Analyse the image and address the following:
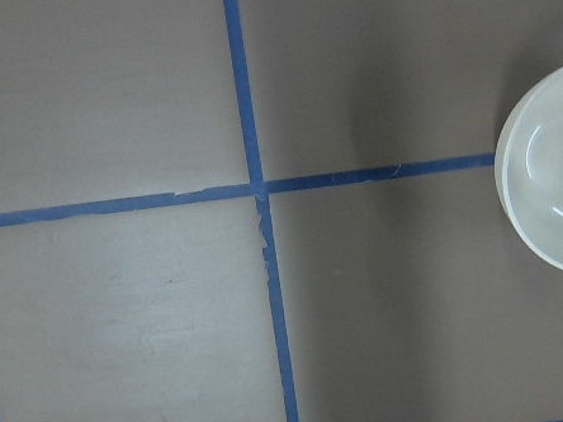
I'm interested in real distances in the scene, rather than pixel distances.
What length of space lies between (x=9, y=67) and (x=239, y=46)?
0.160m

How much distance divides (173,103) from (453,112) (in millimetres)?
204

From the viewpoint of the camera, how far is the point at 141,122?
1.410 feet

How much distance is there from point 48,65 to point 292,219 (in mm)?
203

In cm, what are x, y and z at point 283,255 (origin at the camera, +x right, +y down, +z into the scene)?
(0.2, 3.4, 45.3)

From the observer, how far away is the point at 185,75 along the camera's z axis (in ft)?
1.388

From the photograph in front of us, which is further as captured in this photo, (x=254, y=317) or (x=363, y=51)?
(x=254, y=317)

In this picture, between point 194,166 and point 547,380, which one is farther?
point 547,380

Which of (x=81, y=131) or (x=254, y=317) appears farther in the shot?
(x=254, y=317)

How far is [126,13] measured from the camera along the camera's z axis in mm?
413

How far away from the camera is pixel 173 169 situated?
0.437 m

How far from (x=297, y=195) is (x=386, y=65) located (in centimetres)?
11.4

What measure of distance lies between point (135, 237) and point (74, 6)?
6.54 inches

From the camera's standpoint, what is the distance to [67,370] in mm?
470

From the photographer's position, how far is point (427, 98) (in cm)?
42.9

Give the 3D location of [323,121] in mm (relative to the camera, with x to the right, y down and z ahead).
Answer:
(31, -66, 431)

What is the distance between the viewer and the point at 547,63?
42.6 centimetres

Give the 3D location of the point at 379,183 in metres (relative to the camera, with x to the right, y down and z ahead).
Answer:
(0.074, -0.021, 0.442)

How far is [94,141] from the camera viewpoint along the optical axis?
0.432m

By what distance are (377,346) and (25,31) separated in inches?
13.71

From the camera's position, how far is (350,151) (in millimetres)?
436
